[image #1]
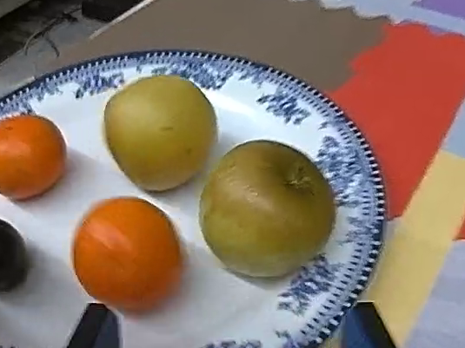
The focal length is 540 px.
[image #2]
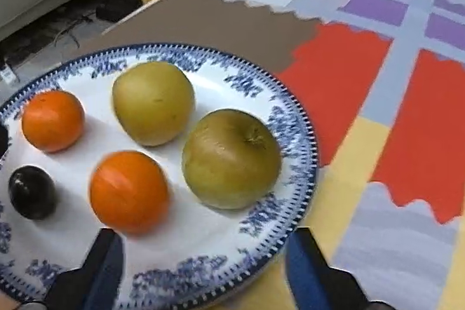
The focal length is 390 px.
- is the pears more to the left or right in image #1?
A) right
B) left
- B
